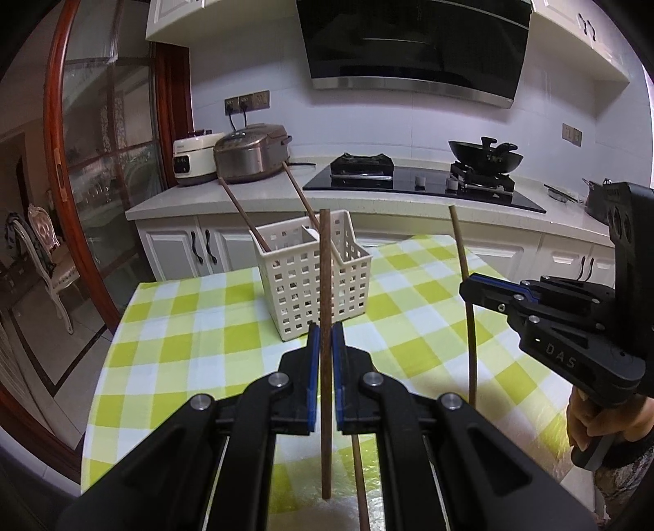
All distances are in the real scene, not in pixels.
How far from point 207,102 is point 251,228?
1240mm

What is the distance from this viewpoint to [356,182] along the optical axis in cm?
75.3

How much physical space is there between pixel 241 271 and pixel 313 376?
1.534 ft

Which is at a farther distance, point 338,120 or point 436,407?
point 338,120

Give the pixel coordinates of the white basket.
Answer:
[315, 277]

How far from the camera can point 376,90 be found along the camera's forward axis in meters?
0.913

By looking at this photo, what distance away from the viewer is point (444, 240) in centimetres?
61.5

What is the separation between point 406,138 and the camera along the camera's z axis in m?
1.012

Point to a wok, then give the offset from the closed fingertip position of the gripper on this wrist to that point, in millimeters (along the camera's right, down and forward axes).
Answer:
(484,155), offset (523, -410, 518)

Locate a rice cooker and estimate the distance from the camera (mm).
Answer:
(251, 153), 814 mm

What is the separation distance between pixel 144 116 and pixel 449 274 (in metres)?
1.526

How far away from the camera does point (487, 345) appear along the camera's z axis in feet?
1.032

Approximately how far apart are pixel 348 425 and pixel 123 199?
1.351 metres

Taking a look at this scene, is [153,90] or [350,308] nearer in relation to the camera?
[350,308]

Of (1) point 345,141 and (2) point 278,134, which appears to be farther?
(1) point 345,141

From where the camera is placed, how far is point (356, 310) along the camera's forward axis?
38.2cm

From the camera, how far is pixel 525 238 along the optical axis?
22.90 inches

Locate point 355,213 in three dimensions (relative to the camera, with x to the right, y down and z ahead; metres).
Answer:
(0.079, -0.148, 0.657)

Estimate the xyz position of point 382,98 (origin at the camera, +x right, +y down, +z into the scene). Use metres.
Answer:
(0.254, -0.769, 0.929)

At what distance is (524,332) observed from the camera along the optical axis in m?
0.102
